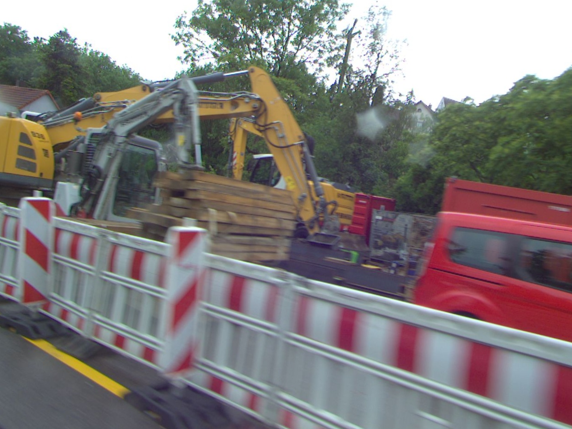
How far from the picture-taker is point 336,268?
27.9 ft

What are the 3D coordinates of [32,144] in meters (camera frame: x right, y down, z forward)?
(-5.94, -1.60, 11.25)

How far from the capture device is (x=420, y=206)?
18347mm

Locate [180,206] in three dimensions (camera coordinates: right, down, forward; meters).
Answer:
(-1.23, -0.09, 5.46)

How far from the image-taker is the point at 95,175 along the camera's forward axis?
7.79m

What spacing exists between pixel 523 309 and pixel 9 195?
40.1 ft

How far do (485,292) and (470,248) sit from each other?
180 cm

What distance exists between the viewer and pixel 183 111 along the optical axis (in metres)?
7.27

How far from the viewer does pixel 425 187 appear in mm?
18303

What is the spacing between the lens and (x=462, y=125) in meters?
15.6

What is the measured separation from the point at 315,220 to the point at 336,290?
169 inches

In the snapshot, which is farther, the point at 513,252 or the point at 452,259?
the point at 452,259

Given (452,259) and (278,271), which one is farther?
(278,271)

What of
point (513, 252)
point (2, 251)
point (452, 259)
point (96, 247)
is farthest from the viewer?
point (2, 251)

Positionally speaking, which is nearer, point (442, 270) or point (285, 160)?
point (442, 270)

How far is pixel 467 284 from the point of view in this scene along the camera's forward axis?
490 centimetres

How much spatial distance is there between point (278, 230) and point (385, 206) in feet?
43.7

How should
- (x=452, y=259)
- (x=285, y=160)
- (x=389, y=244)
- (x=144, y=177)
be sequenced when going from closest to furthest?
1. (x=452, y=259)
2. (x=144, y=177)
3. (x=285, y=160)
4. (x=389, y=244)

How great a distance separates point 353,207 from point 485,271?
10.4 m

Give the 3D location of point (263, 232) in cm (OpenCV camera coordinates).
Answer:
(-29, 23, 617)

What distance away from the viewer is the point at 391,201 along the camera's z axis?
64.2 ft

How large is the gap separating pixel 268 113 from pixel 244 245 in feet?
21.6

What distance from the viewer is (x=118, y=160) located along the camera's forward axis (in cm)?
789
